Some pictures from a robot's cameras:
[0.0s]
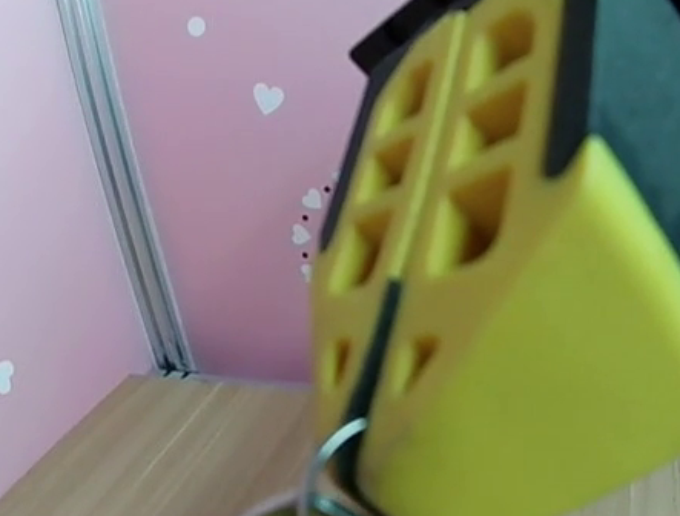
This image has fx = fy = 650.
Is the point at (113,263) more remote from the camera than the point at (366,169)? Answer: yes
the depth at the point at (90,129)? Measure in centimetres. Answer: 74.3 centimetres
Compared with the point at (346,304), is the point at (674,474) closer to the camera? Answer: no
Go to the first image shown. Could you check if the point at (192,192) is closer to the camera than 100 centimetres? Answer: yes
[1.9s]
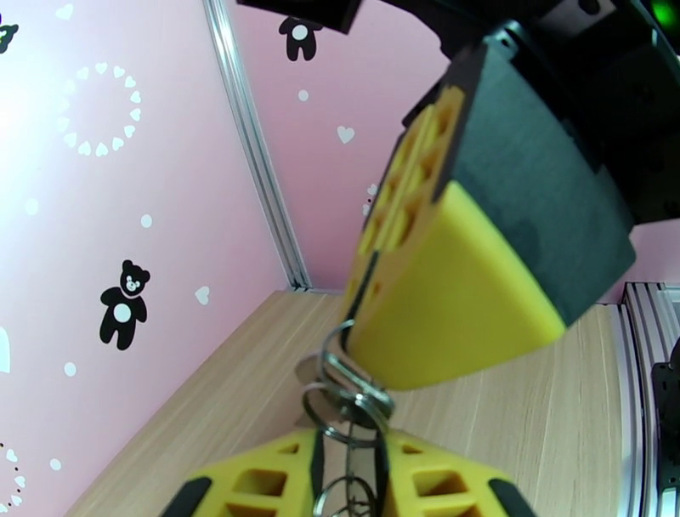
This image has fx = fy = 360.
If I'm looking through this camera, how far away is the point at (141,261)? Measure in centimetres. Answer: 53.8 centimetres
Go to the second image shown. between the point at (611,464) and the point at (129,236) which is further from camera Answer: the point at (129,236)
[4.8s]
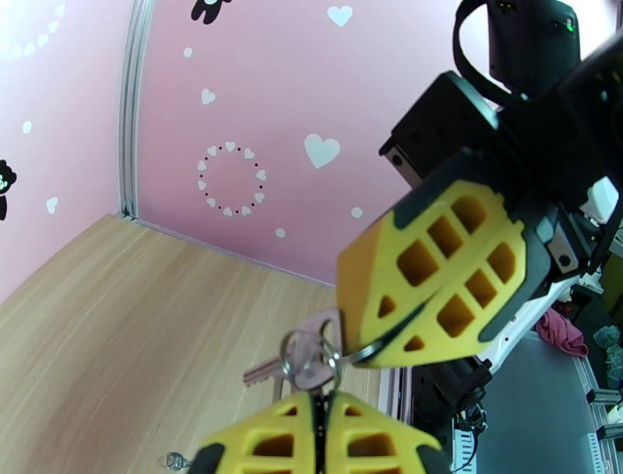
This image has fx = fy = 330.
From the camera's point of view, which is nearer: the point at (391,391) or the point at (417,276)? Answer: the point at (417,276)
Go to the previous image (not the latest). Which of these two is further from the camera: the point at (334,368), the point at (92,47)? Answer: the point at (92,47)
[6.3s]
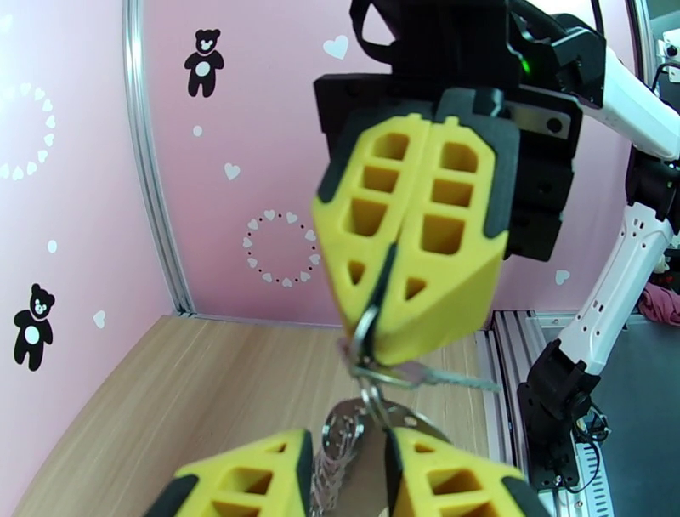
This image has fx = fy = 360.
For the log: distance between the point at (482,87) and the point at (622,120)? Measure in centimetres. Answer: 20.2 centimetres
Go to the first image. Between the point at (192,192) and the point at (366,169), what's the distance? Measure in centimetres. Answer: 69.6 centimetres
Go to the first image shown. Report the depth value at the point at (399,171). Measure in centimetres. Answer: 8.6 centimetres
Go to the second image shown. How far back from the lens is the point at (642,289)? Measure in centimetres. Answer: 46.7 centimetres
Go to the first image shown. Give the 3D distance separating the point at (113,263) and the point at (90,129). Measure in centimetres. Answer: 17.2 centimetres
